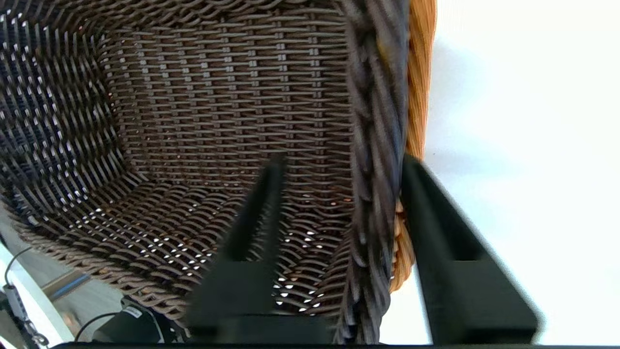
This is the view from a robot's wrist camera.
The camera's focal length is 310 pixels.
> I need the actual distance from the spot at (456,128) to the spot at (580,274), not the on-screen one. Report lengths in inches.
Approximately 5.7 inches.
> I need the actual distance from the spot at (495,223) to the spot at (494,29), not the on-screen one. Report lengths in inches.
Approximately 5.7 inches.
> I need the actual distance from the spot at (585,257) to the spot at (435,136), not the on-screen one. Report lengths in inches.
Approximately 5.5 inches.
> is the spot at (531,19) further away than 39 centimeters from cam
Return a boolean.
false
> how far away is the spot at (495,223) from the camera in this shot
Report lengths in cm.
25.1 centimeters, roughly.
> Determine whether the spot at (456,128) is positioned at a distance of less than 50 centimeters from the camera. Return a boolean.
true
